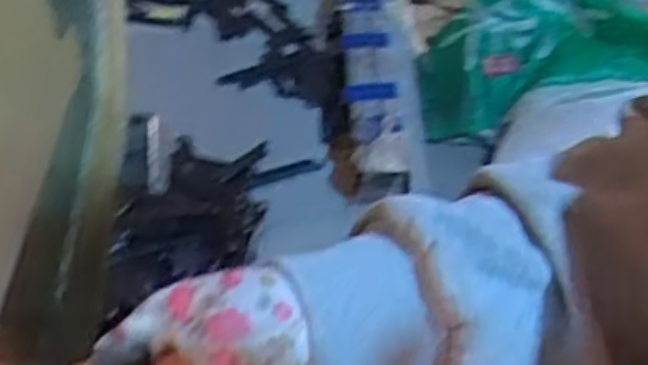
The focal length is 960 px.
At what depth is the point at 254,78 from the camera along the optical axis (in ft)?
2.025

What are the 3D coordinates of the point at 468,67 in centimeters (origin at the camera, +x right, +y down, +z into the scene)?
(28.0, -22.3, 185.3)

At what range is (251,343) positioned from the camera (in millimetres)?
333

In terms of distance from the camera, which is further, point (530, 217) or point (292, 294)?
point (530, 217)

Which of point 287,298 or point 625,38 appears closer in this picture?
point 287,298

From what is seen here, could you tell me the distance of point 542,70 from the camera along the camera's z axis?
1.846 meters

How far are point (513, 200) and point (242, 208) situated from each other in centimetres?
16.0

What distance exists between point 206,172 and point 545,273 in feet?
0.728

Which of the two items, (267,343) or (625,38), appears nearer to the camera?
(267,343)

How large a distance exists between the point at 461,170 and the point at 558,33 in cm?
33.4

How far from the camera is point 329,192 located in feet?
1.750

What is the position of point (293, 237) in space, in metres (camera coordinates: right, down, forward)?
(-0.016, 0.029, 0.503)

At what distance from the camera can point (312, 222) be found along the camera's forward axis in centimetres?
51.3

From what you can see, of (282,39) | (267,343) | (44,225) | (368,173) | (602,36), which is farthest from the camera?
(602,36)

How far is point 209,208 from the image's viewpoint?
0.506m

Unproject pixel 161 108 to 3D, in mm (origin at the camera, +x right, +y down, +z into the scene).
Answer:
(-100, -45, 586)

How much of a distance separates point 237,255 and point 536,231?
16.5 cm

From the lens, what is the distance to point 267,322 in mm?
340

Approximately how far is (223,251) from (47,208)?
0.851 feet

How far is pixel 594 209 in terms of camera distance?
1.309 feet

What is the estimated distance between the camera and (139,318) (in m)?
0.368

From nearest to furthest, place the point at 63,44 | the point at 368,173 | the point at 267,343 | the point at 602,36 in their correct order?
the point at 63,44, the point at 267,343, the point at 368,173, the point at 602,36

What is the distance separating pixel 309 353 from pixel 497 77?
5.155ft
